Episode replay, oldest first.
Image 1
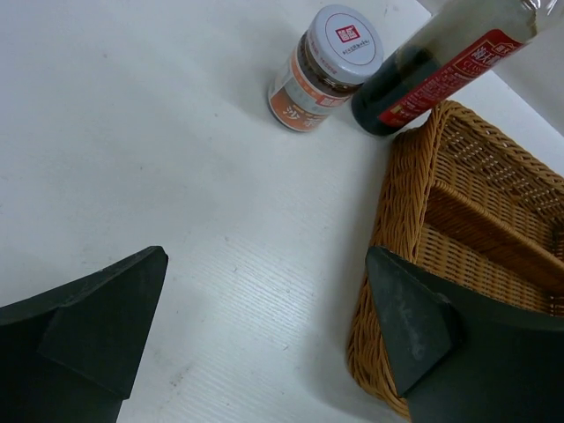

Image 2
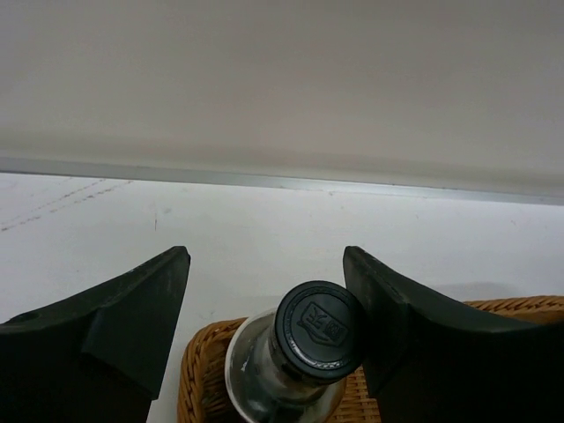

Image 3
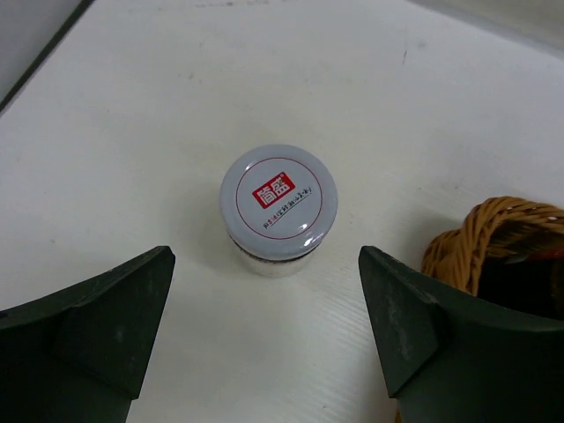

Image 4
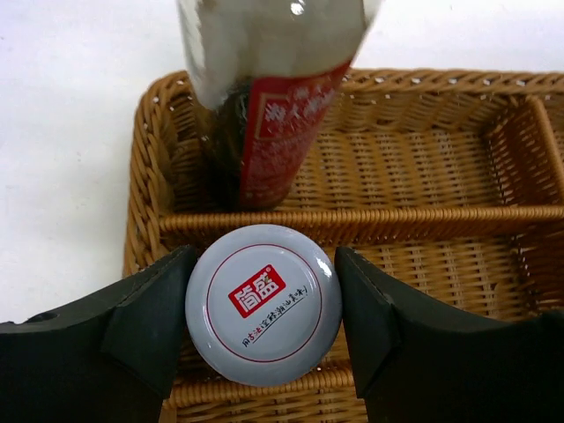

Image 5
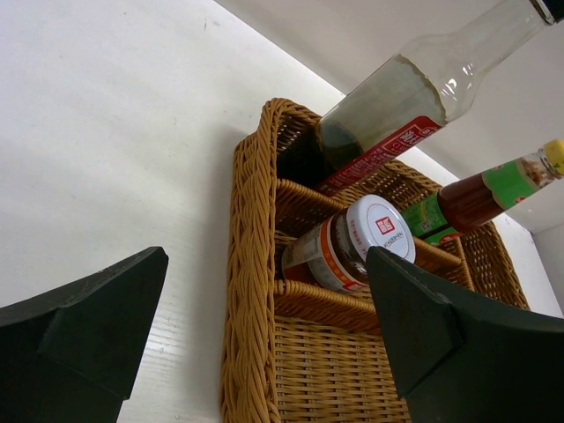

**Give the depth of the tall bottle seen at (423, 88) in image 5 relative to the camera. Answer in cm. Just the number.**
22.7

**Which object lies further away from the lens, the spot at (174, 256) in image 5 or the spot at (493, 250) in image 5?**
spot at (493, 250) in image 5

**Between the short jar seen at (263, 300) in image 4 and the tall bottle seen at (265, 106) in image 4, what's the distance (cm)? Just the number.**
6.8

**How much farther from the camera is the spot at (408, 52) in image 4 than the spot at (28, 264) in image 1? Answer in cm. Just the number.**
10.3

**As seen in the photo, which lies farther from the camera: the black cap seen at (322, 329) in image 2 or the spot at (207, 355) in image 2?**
spot at (207, 355) in image 2

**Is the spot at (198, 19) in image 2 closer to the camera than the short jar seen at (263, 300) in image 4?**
no

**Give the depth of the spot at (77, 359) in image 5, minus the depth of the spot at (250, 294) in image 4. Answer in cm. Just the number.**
-3.8

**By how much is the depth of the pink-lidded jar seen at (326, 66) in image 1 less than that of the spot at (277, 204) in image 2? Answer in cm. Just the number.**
20.1

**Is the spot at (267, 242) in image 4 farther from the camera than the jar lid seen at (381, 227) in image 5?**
no

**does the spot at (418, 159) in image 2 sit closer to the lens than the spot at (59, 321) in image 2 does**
no

